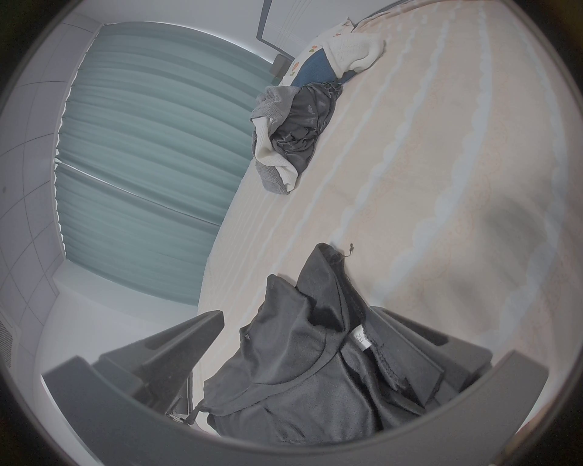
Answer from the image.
### For the log: distance between the surface at (345,317) and the surface at (391,255)?
I'd say 6.0 cm.

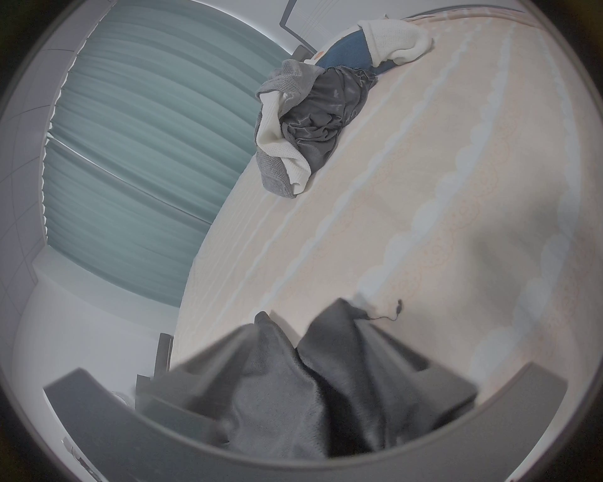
### For the log: distance between the surface at (296,286) and the surface at (165,258)?
I'd say 211.1 cm.

